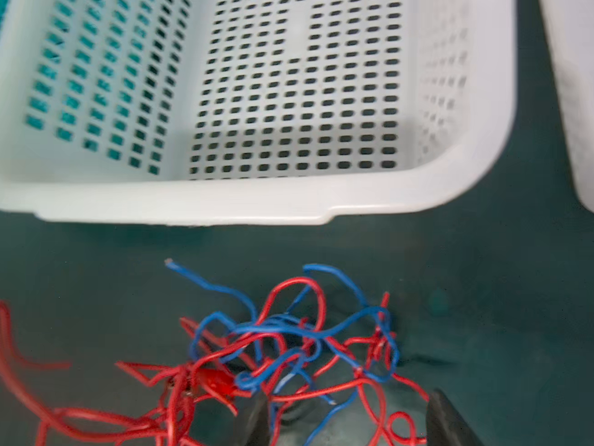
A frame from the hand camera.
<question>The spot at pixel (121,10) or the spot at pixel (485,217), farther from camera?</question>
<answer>The spot at pixel (121,10), by depth.</answer>
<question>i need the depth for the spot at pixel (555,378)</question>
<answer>Looks like 14.3 centimetres.</answer>
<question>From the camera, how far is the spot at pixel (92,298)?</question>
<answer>28.8 centimetres, roughly.</answer>
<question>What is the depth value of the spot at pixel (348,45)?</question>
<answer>Maybe 24.1 centimetres.</answer>
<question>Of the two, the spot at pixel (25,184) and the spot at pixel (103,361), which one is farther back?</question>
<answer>The spot at pixel (103,361), I'd say.</answer>
